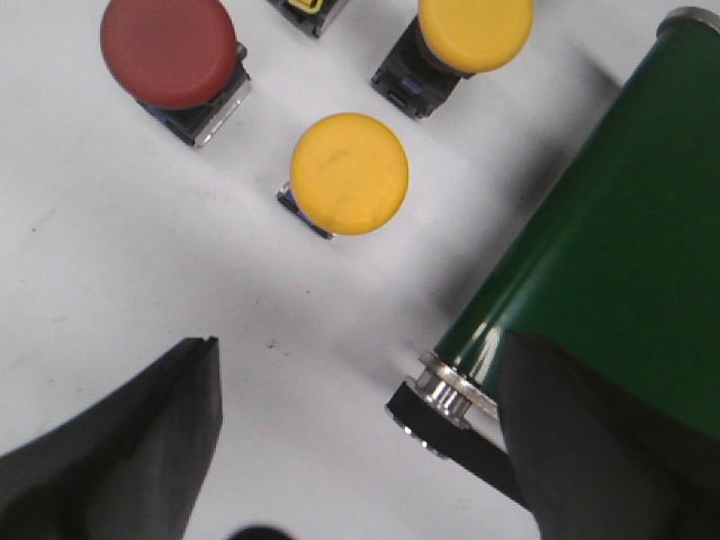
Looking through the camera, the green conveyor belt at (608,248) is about 19.2 centimeters away.
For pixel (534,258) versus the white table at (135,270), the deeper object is the white table at (135,270).
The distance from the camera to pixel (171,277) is 23.4 centimeters.
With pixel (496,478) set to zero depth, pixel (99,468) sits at -12.5 centimeters.
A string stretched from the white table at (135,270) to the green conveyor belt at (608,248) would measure 18.4 centimeters.
